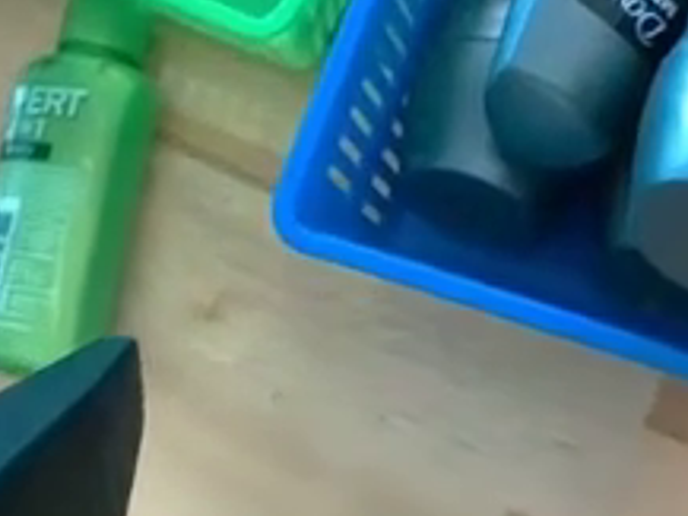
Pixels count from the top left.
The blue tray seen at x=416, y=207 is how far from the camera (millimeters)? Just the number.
231
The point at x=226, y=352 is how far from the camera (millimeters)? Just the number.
260
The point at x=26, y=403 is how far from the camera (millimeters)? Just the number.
89
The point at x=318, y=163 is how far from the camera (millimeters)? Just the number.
209
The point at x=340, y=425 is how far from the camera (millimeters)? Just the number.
251
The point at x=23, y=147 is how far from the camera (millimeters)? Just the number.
256
